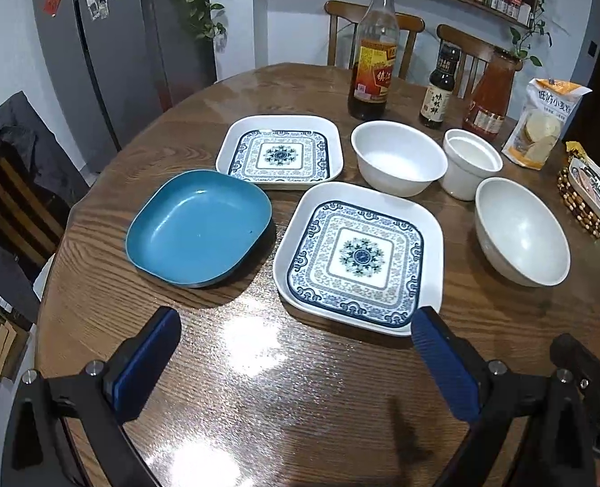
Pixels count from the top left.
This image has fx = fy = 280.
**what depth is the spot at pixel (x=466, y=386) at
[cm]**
6.4 centimetres

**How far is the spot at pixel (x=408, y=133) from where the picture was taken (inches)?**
12.5 inches

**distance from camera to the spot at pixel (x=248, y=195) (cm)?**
26.7 centimetres

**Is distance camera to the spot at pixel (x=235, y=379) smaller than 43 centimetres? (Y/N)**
Y

